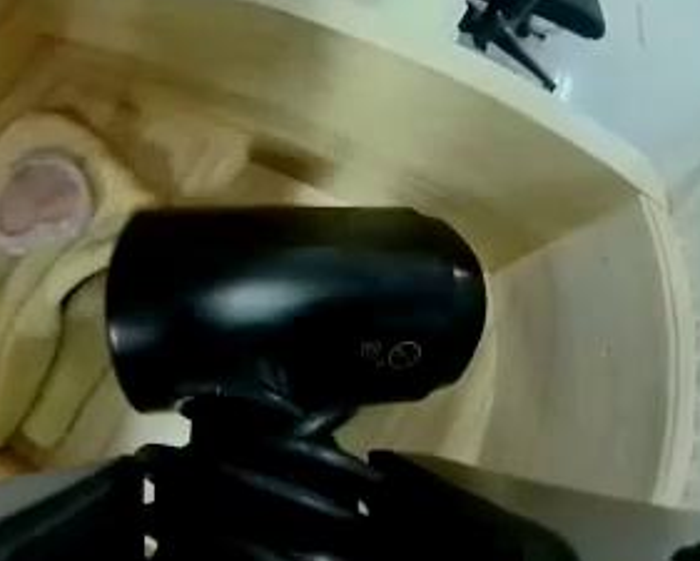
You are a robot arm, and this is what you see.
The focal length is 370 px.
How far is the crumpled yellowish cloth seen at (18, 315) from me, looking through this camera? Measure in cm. Somewhere near 13.1 cm.
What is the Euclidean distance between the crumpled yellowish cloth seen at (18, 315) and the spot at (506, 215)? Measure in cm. I'd say 22.3 cm.
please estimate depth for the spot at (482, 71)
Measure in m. Its depth is about 0.109 m.
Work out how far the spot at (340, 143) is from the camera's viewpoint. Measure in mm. Approximately 153 mm.
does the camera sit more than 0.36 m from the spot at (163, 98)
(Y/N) N.
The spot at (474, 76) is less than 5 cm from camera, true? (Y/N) N.
